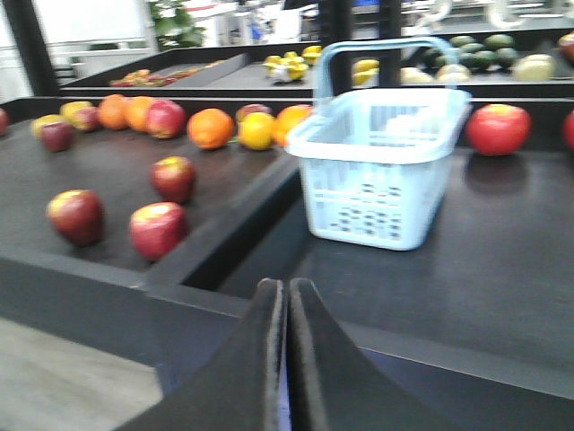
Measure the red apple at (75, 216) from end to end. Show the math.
Physical size ≈ 8.3 cm
Endpoints: (75, 189), (75, 244)
Size in pixels = 244 - 189 = 55 px
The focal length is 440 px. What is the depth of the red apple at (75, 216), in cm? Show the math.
Distance = focal length · physical size / size in pixels = 440 · 8.3 / 55 = 66.4 cm
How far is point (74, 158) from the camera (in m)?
1.093
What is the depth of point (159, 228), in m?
0.593
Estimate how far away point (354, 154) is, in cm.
51.1
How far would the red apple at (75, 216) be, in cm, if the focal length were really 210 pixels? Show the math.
Distance = focal length · physical size / size in pixels = 210 · 8.3 / 55 = 31.7 cm
